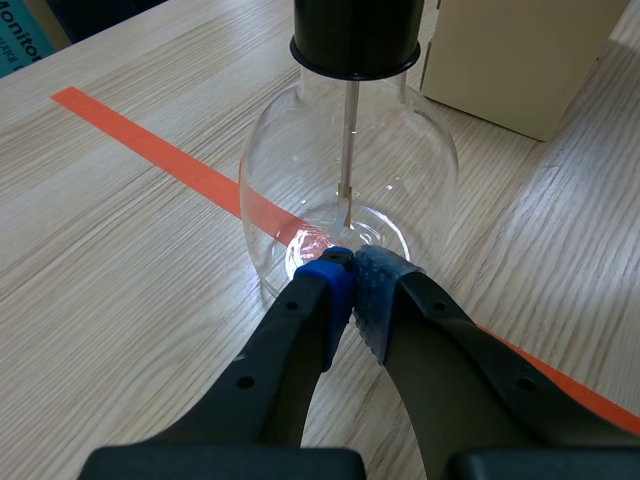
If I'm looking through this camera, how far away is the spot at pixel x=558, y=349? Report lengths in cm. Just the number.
18.0
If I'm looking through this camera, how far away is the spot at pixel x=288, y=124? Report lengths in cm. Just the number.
13.2
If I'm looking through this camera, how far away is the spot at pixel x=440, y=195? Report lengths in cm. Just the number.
15.5
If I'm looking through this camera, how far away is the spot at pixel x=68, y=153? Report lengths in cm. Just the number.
26.8
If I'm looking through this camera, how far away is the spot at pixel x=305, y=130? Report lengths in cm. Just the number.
12.8
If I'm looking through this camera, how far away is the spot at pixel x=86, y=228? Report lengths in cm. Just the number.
22.9
